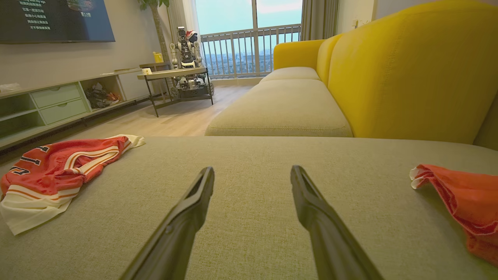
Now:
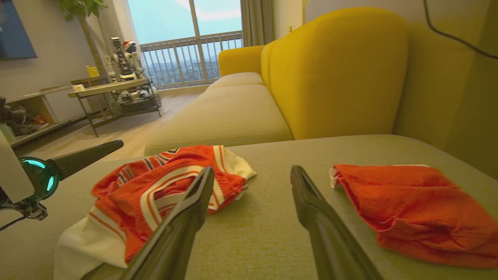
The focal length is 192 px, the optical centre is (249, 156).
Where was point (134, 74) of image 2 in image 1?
[193, 63]
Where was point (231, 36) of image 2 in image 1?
[288, 29]
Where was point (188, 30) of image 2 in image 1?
[246, 22]
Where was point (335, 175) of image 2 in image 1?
[420, 176]
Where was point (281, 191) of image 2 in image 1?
[355, 183]
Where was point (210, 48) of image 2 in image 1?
[266, 40]
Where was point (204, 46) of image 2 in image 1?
[260, 38]
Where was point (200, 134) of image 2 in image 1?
[259, 122]
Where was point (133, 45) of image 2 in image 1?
[195, 35]
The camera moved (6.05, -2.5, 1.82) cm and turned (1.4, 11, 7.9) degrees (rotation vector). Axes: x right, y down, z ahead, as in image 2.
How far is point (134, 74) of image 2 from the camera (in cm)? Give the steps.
In image 1: (193, 63)
Lens distortion: small
With the camera's turn undone = (193, 63) rotated by (-1.4, -11, -7.9) degrees = (138, 73)
Disparity in x = 138 - 134 = 4 px, too small to triangulate
Depth by eye ~ 267.3 cm
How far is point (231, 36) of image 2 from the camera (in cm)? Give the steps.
In image 1: (288, 29)
Lens distortion: small
With the camera's turn undone = (288, 29) rotated by (-1.4, -11, -7.9) degrees = (234, 36)
Disparity in x = 234 - 231 = 3 px, too small to triangulate
Depth by eye ~ 358.2 cm
